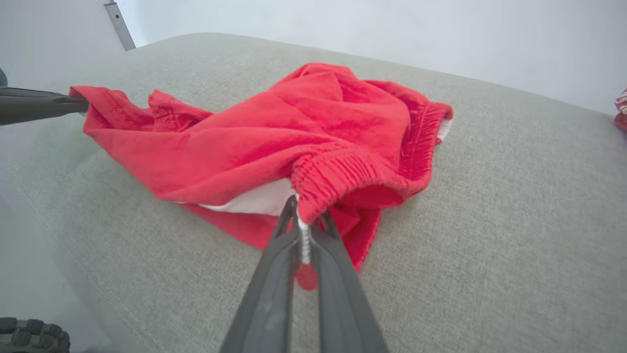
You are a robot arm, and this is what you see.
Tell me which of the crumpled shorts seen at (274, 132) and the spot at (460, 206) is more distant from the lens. The spot at (460, 206).
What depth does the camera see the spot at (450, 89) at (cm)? 29.8cm.
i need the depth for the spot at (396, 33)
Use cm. 52.7cm.
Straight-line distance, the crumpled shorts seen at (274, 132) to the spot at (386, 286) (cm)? 11.1cm.
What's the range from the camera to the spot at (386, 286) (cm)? 14.1cm.
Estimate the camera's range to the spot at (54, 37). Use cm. 75.8cm.
